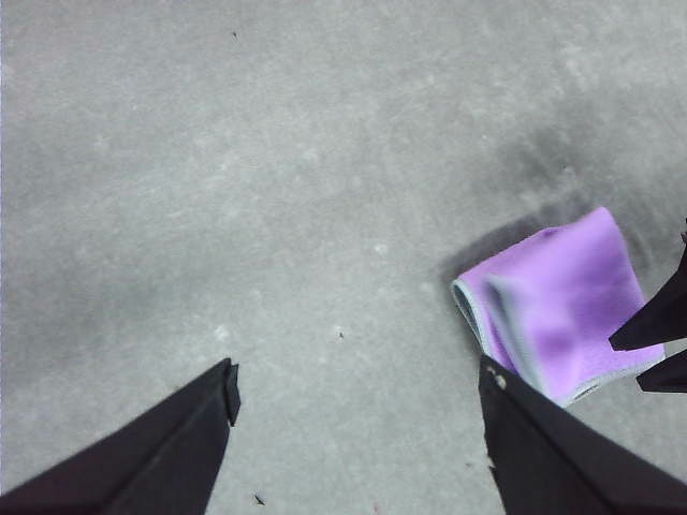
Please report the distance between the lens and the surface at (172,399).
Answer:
From the viewpoint of this photo, the surface at (172,399) is 10.2 cm away.
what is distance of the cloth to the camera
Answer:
The cloth sits 35.5 cm from the camera.
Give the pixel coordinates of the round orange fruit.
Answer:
I can't find the round orange fruit in this picture.
